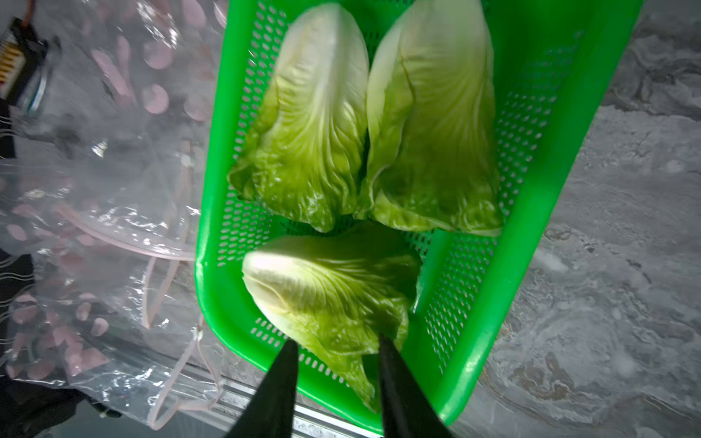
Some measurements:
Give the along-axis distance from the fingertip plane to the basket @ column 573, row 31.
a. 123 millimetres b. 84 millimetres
a
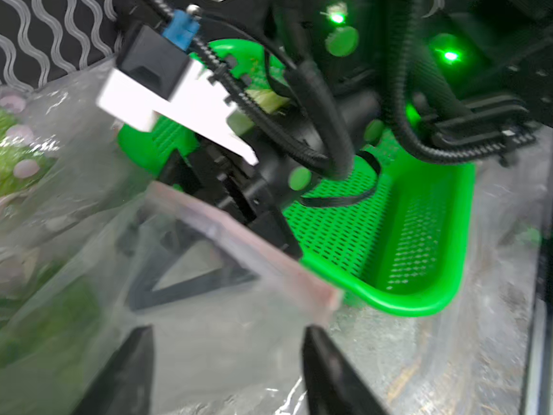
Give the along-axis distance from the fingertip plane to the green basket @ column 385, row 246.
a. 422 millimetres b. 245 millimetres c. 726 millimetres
b
